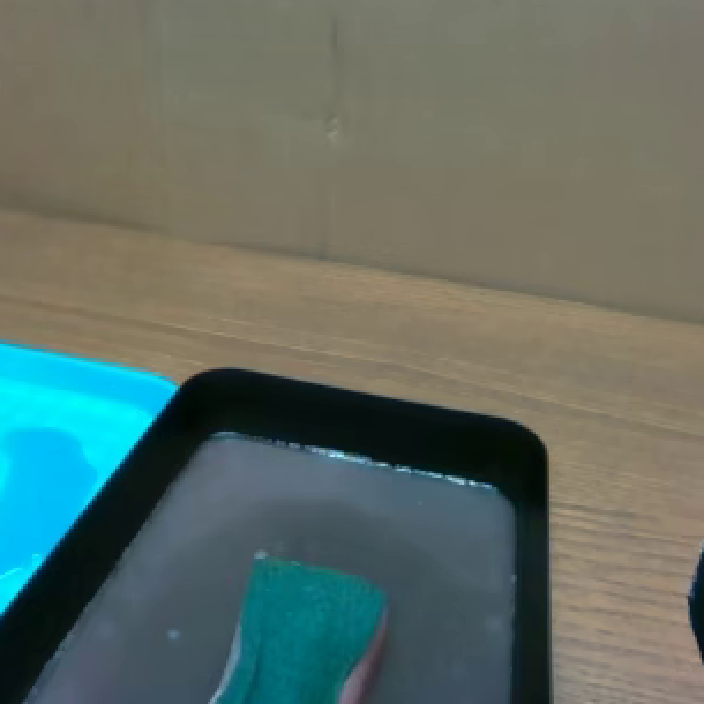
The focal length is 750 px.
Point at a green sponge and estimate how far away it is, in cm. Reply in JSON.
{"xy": [315, 615], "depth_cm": 28.8}
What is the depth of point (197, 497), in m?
0.37
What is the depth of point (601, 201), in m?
0.57
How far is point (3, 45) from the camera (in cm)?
66.3
